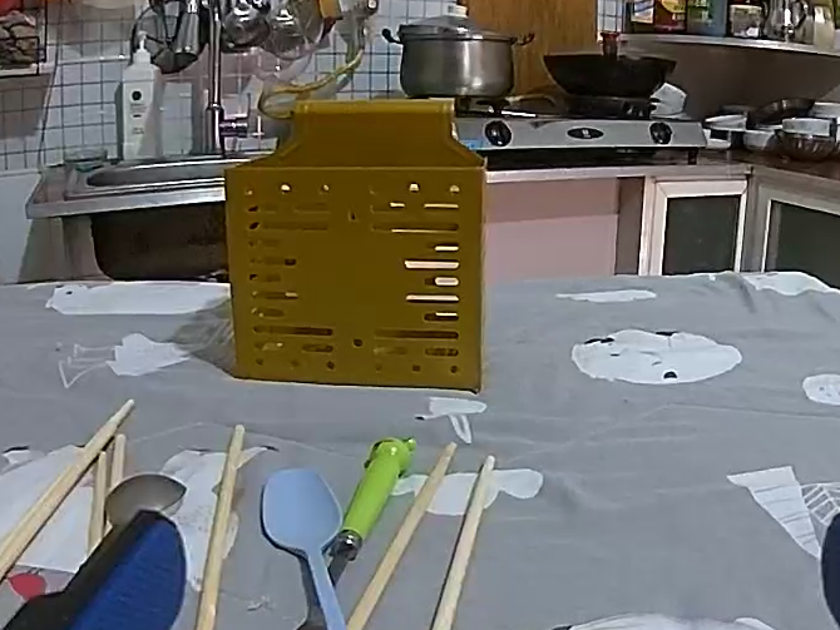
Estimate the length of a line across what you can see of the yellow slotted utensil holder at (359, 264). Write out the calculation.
Real size ≈ 15.1 cm
Edge pixels: (226, 243), (483, 246)
Apparent size = sqrt((483 - 226)^2 + (246 - 243)^2) = 257 px
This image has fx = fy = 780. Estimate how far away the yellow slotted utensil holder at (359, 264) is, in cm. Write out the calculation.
Distance from the camera = focal length * real size / apparent size = 780 * 15.1 / 257 = 45.8 cm
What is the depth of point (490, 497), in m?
0.33
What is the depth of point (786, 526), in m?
0.30
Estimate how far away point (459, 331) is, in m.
0.45
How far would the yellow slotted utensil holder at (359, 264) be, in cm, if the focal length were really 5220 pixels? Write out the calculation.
Distance from the camera = focal length * real size / apparent size = 5220 * 15.1 / 257 = 306.7 cm
